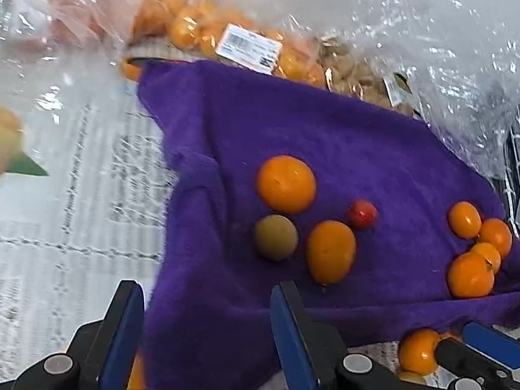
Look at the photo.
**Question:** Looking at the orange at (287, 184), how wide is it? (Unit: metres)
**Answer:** The true width of the orange at (287, 184) is 0.042 metres.

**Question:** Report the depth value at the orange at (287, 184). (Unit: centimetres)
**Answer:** From the lens, the orange at (287, 184) is about 24.5 centimetres away.

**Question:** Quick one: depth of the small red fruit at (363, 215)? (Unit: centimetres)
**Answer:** The camera sees the small red fruit at (363, 215) at a depth of 26.3 centimetres.

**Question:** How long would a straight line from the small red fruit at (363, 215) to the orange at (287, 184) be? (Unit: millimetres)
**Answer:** The direct distance between the small red fruit at (363, 215) and the orange at (287, 184) works out to 68 millimetres.

